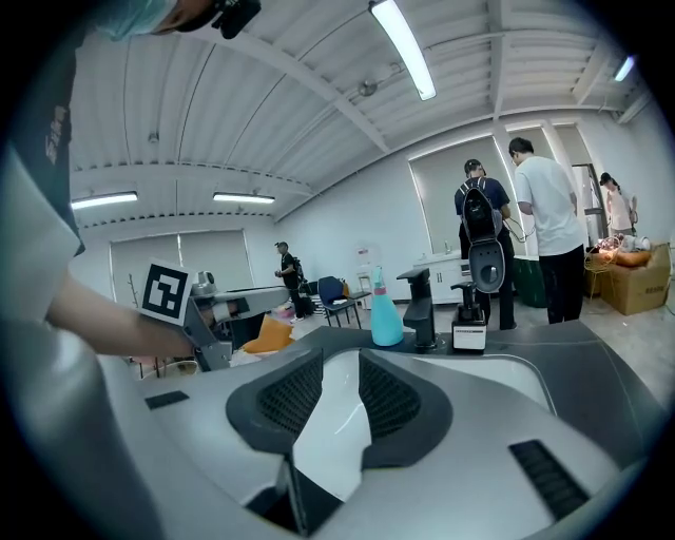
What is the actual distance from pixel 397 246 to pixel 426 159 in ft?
5.457

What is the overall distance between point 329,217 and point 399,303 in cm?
238.4

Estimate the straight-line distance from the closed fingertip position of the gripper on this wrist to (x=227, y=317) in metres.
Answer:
0.153

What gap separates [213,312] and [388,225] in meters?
2.998

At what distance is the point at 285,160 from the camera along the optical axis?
2.363 meters

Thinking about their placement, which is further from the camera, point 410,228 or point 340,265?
point 340,265

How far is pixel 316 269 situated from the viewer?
13.151 feet

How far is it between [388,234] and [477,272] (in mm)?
1859

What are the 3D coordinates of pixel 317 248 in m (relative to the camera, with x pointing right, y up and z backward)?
(-0.543, 0.555, -3.874)

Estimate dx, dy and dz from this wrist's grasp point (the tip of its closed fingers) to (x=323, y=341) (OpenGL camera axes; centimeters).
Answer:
(-5.2, -19.6, -42.8)

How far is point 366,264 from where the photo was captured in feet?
9.863

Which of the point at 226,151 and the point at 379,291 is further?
the point at 226,151

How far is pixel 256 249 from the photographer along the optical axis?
14.092 feet

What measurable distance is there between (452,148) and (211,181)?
13.296 ft

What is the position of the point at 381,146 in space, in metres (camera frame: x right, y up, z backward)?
(0.681, 2.062, -2.188)

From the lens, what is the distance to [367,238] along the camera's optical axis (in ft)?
10.171

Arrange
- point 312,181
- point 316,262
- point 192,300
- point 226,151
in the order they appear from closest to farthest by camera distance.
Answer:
1. point 192,300
2. point 226,151
3. point 312,181
4. point 316,262

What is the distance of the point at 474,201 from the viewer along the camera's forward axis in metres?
1.018

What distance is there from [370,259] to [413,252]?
0.822m

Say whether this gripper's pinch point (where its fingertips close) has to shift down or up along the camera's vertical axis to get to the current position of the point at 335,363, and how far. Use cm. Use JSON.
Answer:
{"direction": "down", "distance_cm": 20.6}

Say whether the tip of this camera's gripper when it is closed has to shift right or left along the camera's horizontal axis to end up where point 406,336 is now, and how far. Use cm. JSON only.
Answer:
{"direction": "right", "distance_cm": 19.5}

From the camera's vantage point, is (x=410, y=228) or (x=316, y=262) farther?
(x=316, y=262)

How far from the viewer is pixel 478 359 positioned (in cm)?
23.9

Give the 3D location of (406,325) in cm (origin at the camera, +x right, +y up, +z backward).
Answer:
(11.4, -9.4, -25.3)

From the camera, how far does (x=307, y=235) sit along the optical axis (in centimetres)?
402.8

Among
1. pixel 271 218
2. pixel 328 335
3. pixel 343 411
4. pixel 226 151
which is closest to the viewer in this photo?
pixel 343 411

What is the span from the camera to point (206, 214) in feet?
10.695
